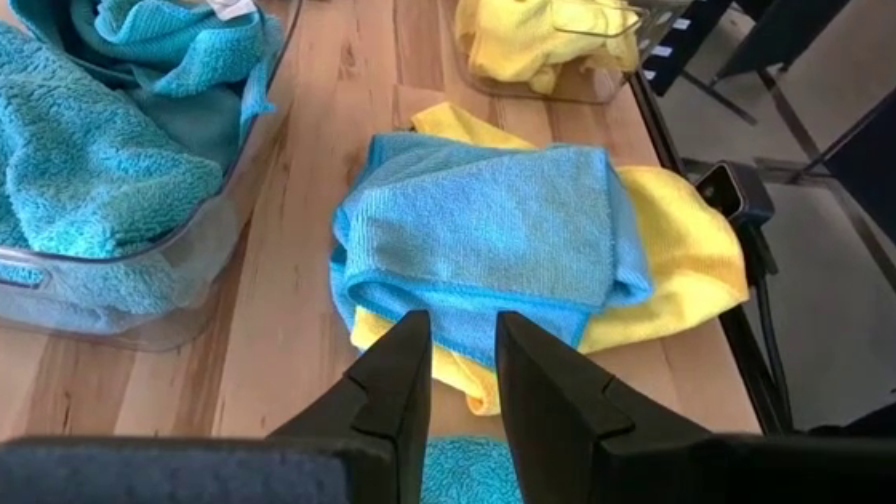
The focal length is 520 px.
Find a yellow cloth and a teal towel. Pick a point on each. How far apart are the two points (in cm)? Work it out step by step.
Yellow cloth: pixel (540, 18), depth ≈ 37.4 cm
Teal towel: pixel (484, 232), depth ≈ 28.4 cm
Difference in the image plane ≈ 16.6 cm
Depth difference = 37.4 - 28.4 = 9.0 cm
Total distance = √(difference in the image plane² + depth difference²) = √(16.6² + 9.0²) = 18.9 cm
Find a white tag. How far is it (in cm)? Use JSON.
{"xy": [231, 2], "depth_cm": 26.5}
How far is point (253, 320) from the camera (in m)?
0.288
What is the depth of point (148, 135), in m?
0.242
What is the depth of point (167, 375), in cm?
26.3
